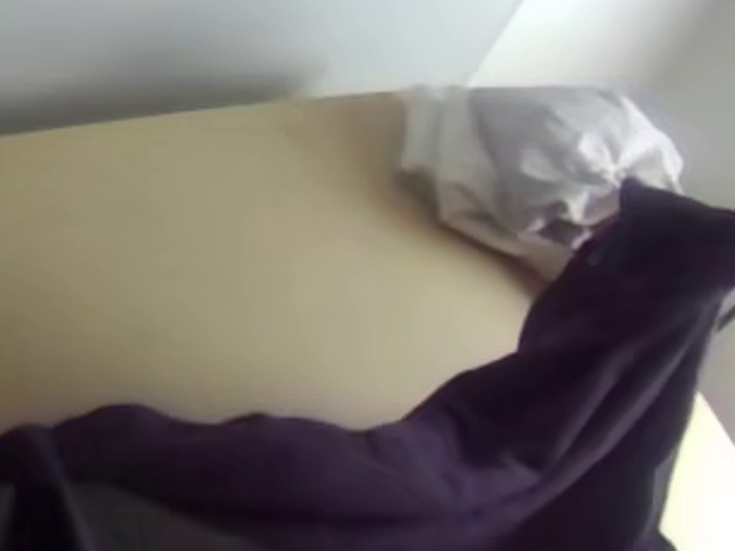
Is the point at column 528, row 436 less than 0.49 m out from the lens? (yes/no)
Yes
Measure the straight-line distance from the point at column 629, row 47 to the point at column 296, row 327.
About 1.381 m
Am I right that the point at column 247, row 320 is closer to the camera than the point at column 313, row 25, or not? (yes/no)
Yes
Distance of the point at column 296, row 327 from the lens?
About 0.588 m
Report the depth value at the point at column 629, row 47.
About 1.700 m
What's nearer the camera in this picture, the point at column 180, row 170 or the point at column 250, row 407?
The point at column 250, row 407
